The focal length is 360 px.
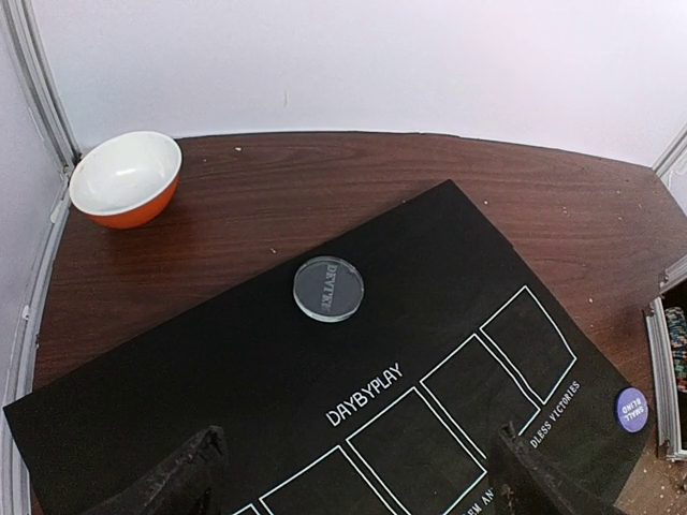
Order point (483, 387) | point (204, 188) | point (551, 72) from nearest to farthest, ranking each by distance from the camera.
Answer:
point (483, 387), point (204, 188), point (551, 72)

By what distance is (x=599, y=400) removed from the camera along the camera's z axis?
28.5 cm

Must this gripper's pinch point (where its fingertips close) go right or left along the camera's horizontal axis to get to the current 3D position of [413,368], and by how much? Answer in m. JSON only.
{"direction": "right", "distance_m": 0.048}

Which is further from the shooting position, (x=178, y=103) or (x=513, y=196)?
(x=513, y=196)

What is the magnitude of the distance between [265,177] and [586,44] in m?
0.499

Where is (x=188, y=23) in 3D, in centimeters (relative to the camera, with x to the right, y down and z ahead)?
(-17.7, -26.3, 29.8)

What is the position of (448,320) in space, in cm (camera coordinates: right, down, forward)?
(8.4, 4.6, 31.1)

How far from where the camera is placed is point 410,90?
430mm

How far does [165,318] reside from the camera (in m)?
0.272

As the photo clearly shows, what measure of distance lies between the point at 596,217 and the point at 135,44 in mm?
655

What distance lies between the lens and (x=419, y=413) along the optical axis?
26.3 cm

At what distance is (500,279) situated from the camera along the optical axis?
0.341 meters

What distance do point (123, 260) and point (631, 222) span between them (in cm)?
71.3

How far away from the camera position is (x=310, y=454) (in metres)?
0.233

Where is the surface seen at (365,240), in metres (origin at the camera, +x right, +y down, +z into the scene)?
(0.011, -0.026, 0.341)

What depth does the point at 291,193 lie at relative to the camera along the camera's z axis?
371mm

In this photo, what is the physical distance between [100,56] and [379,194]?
368mm

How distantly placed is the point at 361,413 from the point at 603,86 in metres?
0.613

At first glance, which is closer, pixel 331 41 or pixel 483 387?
pixel 483 387

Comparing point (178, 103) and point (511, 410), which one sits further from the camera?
point (178, 103)

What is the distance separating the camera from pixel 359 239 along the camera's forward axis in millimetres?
342

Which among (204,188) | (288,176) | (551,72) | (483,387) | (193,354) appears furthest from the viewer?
(551,72)

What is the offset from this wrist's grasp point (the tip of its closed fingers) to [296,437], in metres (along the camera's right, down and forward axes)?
(-0.042, 0.069, 0.145)

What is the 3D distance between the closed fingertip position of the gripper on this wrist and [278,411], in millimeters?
170

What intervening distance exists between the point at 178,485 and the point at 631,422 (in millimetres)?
392

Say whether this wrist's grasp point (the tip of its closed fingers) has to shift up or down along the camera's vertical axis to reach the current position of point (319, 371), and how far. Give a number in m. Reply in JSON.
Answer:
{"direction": "down", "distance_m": 0.027}

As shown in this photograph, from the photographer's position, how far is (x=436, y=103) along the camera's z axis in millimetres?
451
